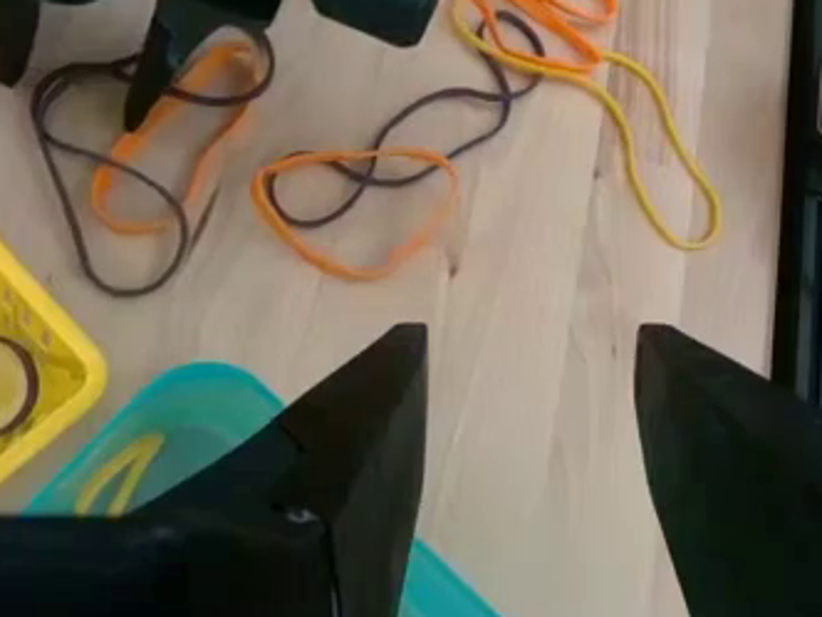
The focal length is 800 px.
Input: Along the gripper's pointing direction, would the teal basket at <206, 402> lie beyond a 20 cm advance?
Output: No
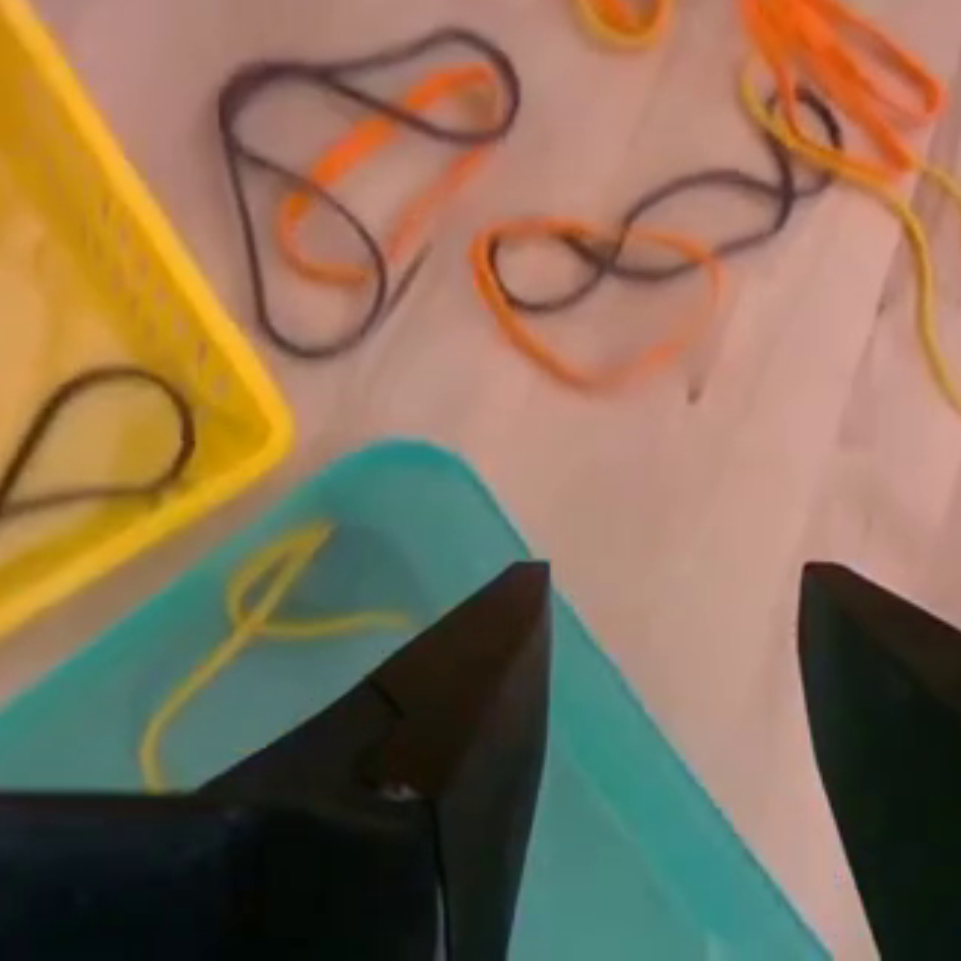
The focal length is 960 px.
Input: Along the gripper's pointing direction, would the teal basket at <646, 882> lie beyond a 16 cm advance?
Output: No
